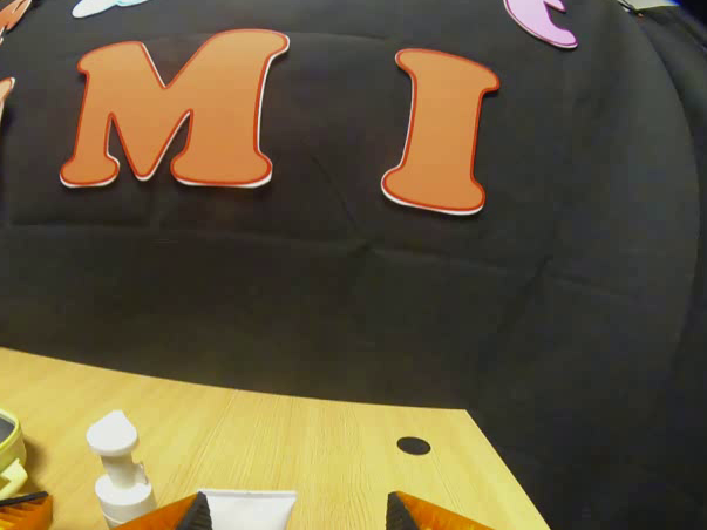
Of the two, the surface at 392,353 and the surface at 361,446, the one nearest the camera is the surface at 361,446.
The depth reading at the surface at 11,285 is 504mm.
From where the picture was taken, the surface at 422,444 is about 498mm away.
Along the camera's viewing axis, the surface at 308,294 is 569mm out.
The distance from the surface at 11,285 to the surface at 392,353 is 742mm.
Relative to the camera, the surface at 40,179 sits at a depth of 467mm.
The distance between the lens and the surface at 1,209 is 463mm.
